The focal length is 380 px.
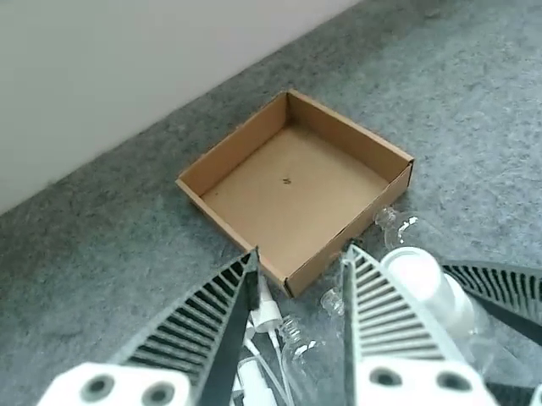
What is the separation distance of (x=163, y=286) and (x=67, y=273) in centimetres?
10.7

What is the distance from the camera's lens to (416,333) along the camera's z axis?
88mm

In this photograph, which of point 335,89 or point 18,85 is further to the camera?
point 335,89

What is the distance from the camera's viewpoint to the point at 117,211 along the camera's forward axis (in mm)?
409

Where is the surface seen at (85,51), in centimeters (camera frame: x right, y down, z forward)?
(-18.5, -15.2, 38.5)

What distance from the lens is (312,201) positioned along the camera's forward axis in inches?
14.39

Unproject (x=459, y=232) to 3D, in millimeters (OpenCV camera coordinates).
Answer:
(158, 25, 322)

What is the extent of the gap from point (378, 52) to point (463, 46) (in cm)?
9.3

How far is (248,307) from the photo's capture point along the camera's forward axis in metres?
0.12

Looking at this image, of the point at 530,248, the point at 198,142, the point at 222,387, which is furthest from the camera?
the point at 198,142

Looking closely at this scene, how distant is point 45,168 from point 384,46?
423 mm

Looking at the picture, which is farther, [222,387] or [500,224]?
[500,224]

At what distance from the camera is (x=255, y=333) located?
30.9cm

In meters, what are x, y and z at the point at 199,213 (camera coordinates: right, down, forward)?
(-0.072, 0.011, 0.387)

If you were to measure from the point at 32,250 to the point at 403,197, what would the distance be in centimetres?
37.9

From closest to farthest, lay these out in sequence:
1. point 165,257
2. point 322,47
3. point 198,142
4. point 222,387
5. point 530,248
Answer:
point 222,387, point 530,248, point 165,257, point 198,142, point 322,47

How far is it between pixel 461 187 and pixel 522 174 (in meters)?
0.05

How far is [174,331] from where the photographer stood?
3.74 inches

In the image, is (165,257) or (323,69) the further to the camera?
(323,69)

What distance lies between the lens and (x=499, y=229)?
31.6cm

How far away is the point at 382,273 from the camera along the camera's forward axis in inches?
4.38

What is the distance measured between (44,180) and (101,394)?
44.3 centimetres

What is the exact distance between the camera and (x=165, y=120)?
18.60 inches
